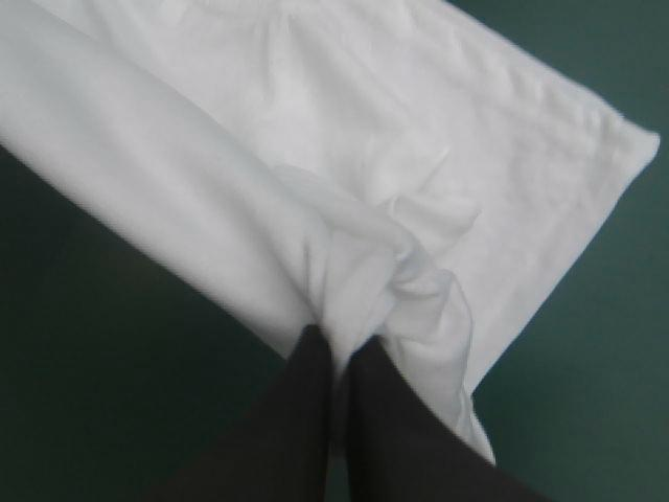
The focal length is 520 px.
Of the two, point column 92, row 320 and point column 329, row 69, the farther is point column 92, row 320.
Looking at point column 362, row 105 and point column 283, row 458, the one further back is point column 362, row 105.
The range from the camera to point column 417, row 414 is 82 mm.
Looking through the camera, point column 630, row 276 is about 216 mm away.
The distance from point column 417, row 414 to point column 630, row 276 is 174 mm.
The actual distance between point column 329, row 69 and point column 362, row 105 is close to 22 mm.
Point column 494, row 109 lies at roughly 232 mm from the camera.
